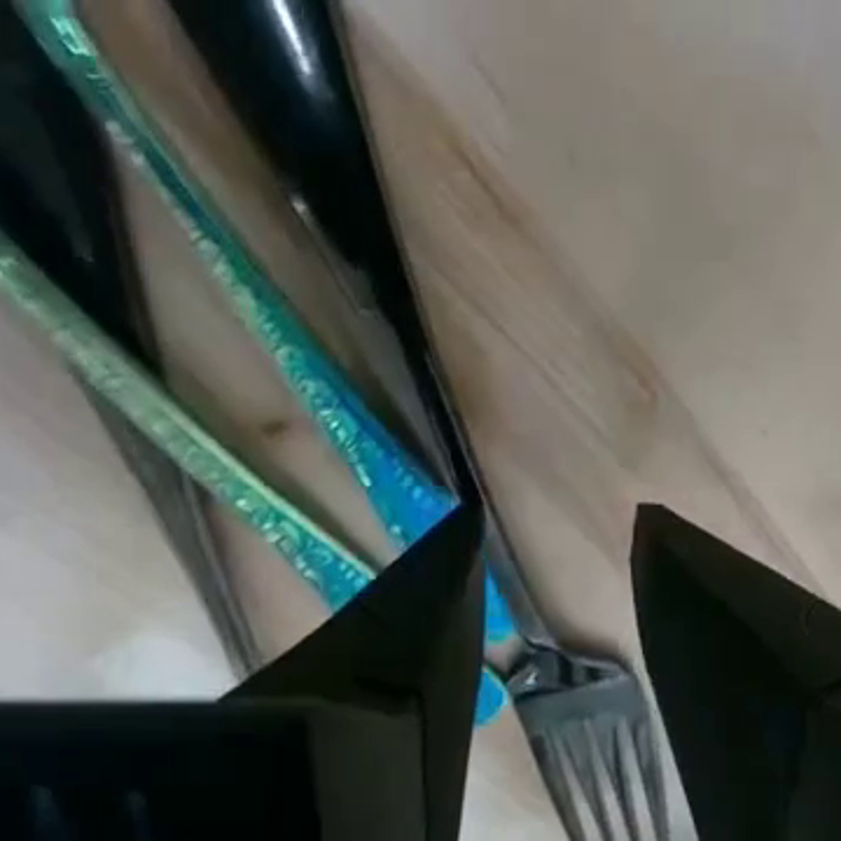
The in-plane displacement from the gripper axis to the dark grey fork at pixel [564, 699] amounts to 0.1 centimeters right and 5.0 centimeters down.
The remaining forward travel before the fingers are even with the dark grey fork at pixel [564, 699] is 2.6 centimeters.
